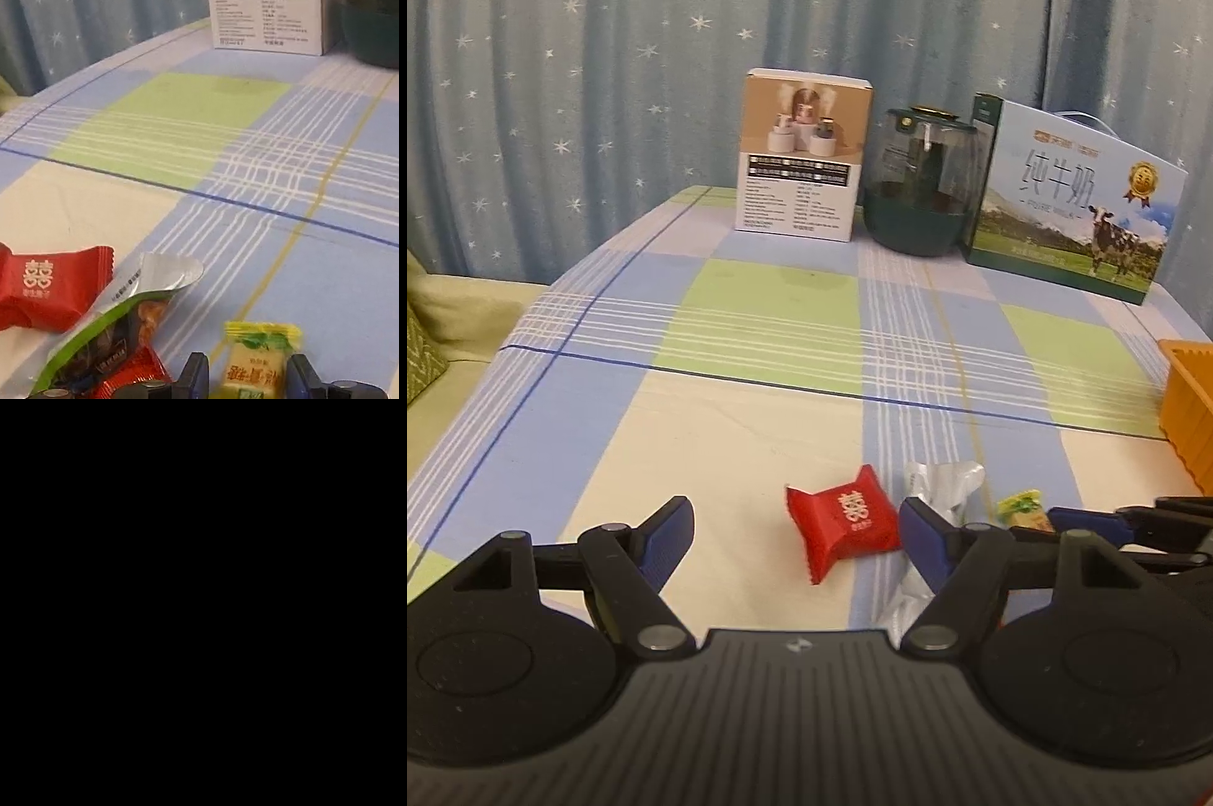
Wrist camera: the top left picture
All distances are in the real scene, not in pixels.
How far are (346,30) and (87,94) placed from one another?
0.275 metres

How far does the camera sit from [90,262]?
0.215 m

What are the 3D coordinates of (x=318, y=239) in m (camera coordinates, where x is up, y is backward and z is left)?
(-0.020, -0.227, -0.062)

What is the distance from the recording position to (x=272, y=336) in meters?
0.170

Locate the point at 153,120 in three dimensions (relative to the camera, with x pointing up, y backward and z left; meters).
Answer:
(0.067, -0.374, 0.039)

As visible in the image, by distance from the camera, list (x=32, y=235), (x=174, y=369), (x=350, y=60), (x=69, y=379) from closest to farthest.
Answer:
(x=69, y=379) < (x=174, y=369) < (x=32, y=235) < (x=350, y=60)

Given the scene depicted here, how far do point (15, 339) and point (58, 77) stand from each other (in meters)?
1.023

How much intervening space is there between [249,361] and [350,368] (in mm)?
42

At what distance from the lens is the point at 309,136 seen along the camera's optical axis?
1.025 feet

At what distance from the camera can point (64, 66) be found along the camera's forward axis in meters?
1.087

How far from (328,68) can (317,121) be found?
0.121 meters

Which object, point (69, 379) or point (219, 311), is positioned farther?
point (219, 311)

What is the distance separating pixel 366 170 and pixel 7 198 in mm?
254

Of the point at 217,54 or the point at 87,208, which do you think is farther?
the point at 217,54

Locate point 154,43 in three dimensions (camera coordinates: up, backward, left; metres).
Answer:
(0.210, -0.580, 0.064)

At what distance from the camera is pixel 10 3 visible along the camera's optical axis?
1.077 metres

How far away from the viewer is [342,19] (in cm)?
42.2

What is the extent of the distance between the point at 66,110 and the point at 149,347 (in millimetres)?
318

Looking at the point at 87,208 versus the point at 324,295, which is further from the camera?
the point at 87,208

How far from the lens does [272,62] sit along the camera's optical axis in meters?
0.458

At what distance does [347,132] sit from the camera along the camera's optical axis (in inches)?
12.24

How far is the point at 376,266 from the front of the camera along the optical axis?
0.204 m

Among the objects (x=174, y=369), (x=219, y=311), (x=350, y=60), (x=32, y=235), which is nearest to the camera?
(x=174, y=369)
